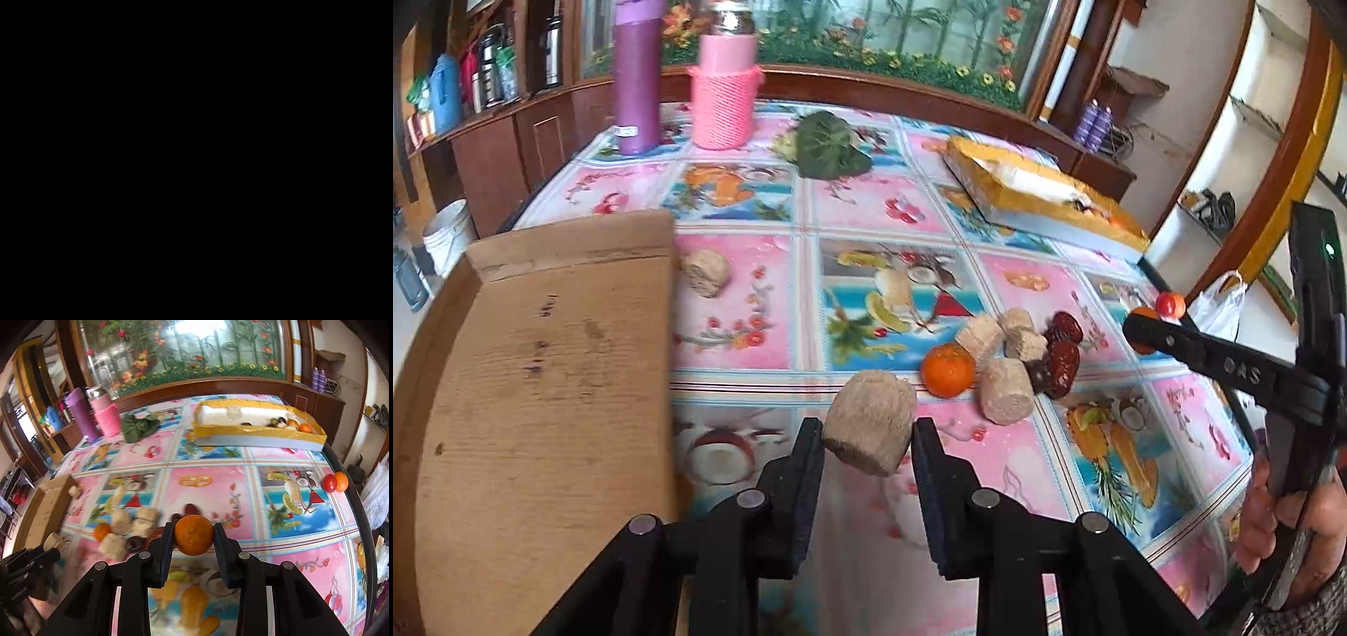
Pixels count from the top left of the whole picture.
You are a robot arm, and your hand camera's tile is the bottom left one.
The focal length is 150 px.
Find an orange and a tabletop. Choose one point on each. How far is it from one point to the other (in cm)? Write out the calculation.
Orange: pixel (194, 535), depth ≈ 10.1 cm
Tabletop: pixel (206, 488), depth ≈ 22.3 cm
Offset in the image plane ≈ 3.9 cm
Depth offset = 22.3 − 10.1 = 12.2 cm
Distance = √(offset in the image plane² + depth offset²) = √(3.9² + 12.2²) = 12.8 cm
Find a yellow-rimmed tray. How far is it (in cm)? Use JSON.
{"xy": [255, 436], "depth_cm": 24.6}
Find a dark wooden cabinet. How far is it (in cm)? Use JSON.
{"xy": [219, 389], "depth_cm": 98.4}
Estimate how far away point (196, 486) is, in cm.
22.7
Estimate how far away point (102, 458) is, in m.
0.346
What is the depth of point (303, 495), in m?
0.182
